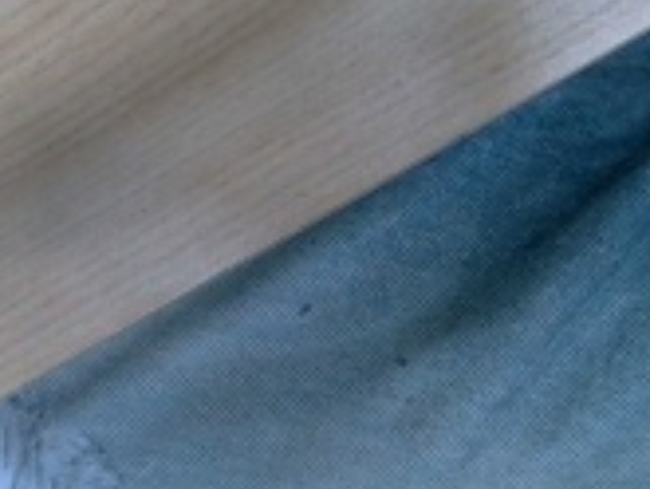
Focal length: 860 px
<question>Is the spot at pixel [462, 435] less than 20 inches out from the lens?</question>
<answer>yes</answer>
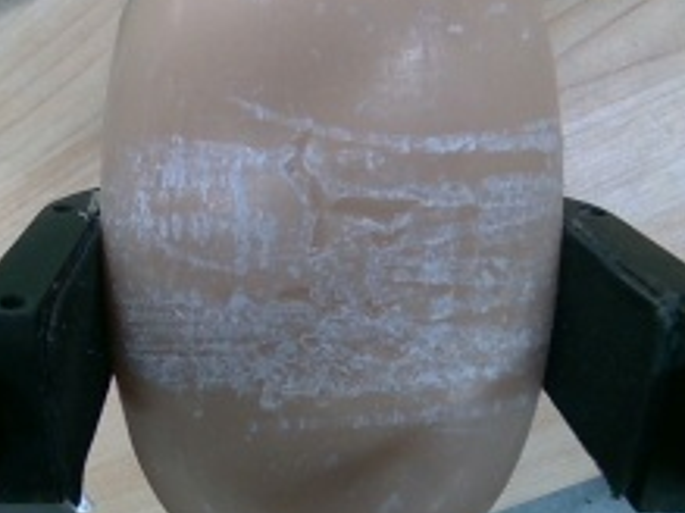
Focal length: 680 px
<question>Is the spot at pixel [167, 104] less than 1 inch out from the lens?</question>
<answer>no</answer>
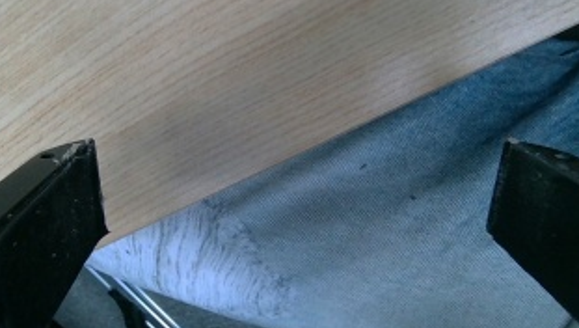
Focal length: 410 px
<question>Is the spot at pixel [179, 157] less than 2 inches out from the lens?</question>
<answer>no</answer>
